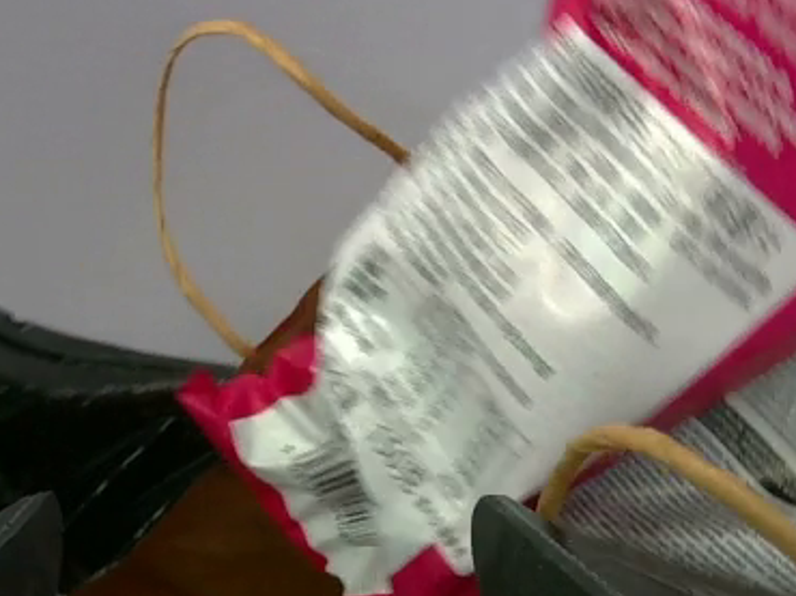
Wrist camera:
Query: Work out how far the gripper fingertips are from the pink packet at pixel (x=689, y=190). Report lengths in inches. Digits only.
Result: 3
